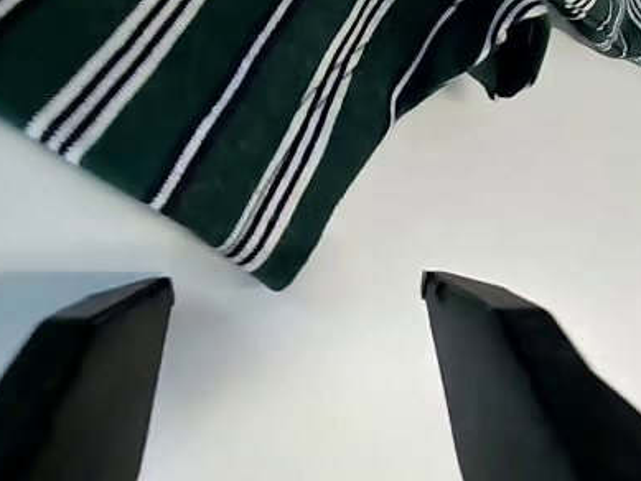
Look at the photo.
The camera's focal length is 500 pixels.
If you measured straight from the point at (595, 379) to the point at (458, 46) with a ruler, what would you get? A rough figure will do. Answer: Around 4 in
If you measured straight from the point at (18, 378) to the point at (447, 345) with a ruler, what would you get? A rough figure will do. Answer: Around 3 in
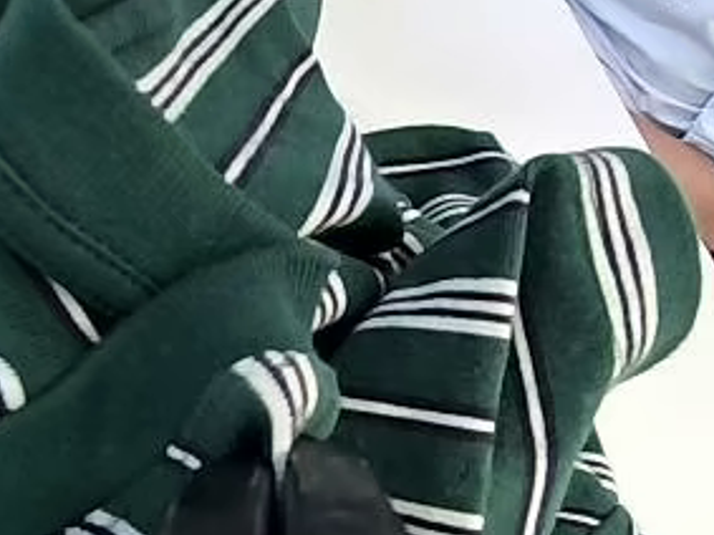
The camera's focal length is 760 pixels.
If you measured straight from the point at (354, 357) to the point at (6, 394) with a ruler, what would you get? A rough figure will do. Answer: Around 2 in
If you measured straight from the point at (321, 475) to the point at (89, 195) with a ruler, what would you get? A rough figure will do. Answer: Around 2 in
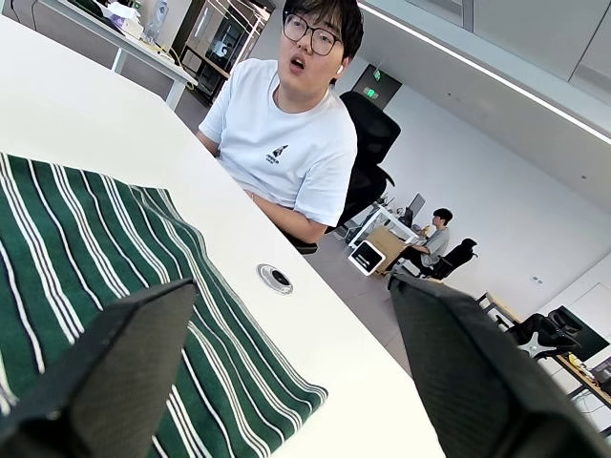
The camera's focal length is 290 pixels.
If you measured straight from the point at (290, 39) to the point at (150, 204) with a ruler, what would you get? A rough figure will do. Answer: Around 26 in
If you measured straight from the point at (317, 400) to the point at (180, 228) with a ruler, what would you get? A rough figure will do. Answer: Around 9 in
